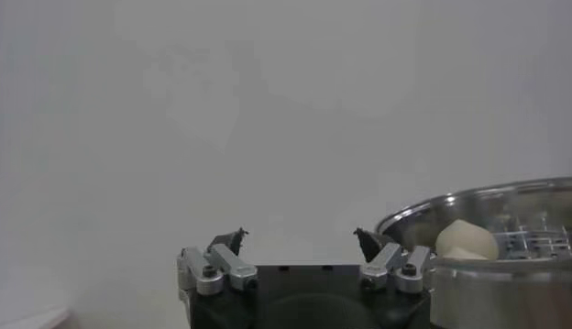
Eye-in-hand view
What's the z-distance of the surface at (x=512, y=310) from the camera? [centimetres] 22.6 cm.
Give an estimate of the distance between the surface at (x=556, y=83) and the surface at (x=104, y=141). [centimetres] 97.5 cm.
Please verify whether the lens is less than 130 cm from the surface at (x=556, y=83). Yes.
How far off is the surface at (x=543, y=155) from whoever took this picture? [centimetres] 65.4 cm.
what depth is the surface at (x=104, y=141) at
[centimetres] 62.3 cm.
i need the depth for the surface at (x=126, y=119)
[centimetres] 62.3 cm.
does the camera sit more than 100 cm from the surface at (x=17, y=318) No.
